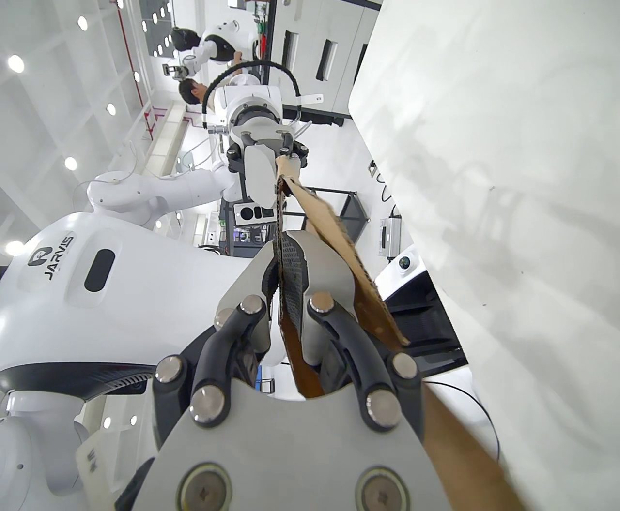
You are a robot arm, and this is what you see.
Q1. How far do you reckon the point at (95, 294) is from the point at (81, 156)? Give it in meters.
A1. 5.538 m.

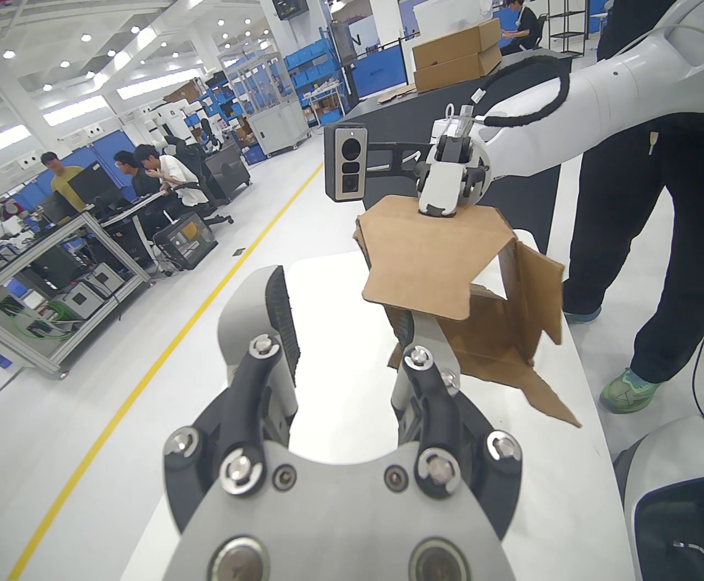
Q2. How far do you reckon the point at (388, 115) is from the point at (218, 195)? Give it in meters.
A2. 3.698 m.

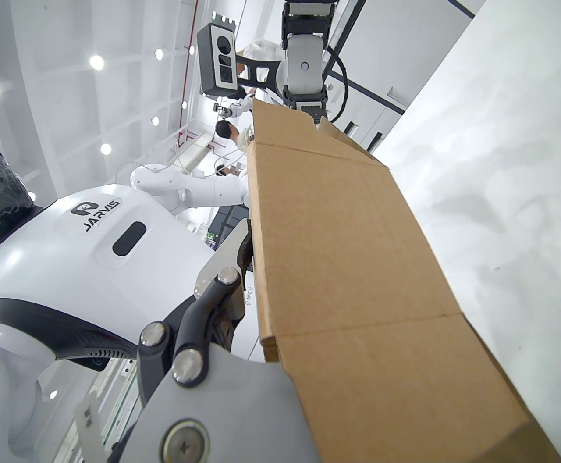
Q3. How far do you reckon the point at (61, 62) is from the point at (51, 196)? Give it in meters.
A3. 2.160 m.

